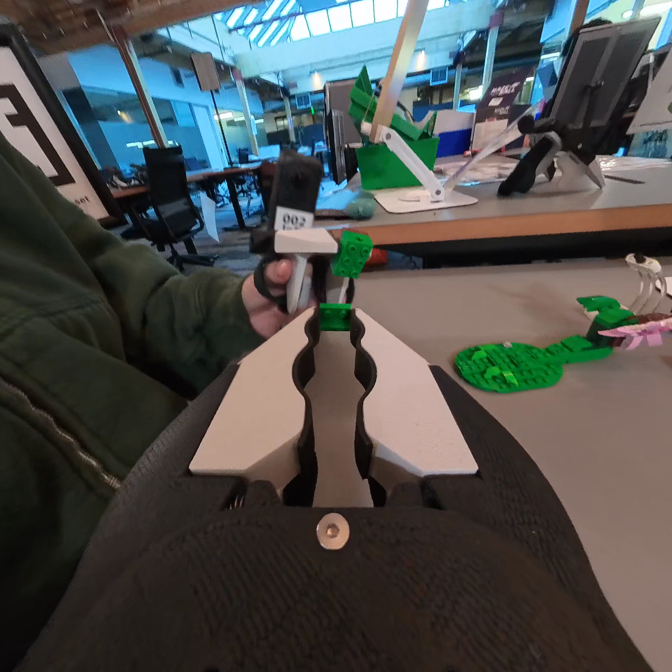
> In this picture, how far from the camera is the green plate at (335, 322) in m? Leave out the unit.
0.148
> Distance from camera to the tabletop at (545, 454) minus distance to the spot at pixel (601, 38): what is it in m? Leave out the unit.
-0.793
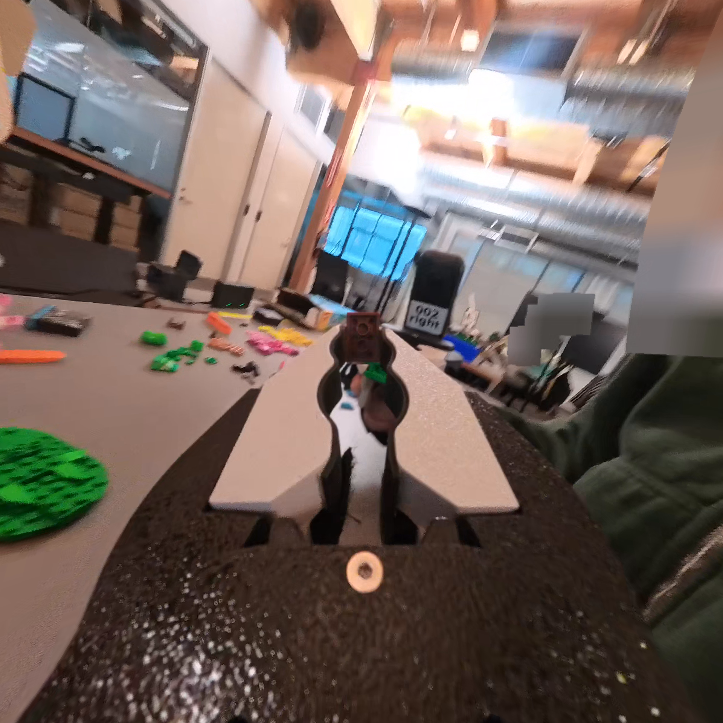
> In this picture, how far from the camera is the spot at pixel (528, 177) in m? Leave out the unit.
4.330
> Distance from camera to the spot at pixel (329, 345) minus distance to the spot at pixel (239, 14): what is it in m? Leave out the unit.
-3.171
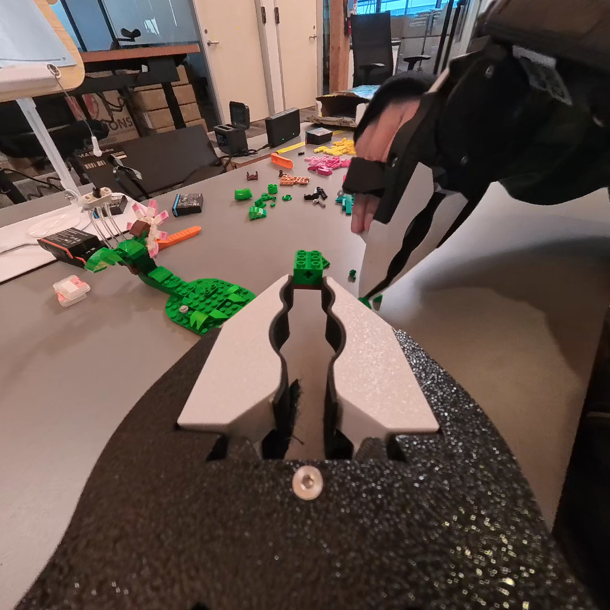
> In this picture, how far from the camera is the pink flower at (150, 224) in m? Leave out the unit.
0.261
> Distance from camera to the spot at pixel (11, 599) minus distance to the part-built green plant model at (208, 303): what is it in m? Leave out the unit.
-0.116
